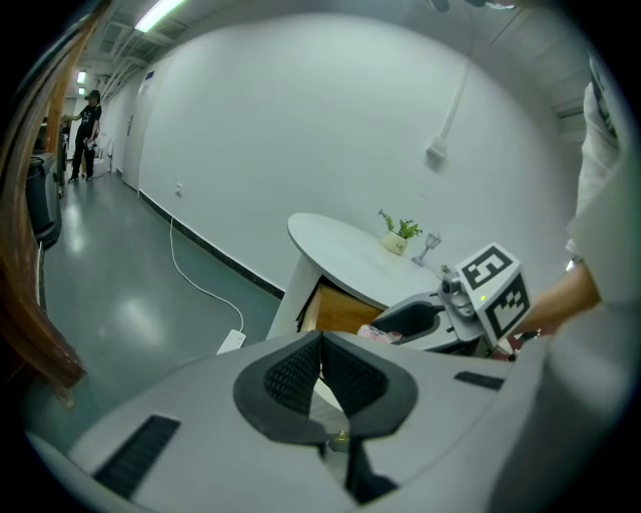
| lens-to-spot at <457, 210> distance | 0.666 metres |
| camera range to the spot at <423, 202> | 0.706 metres |
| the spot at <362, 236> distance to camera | 0.653 metres |
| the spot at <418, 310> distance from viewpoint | 0.196 metres |
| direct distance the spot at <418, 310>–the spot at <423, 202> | 0.750 metres |
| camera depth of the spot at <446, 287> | 0.161 metres |
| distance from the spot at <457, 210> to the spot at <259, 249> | 1.289 metres |
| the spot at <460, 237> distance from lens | 0.706 metres |
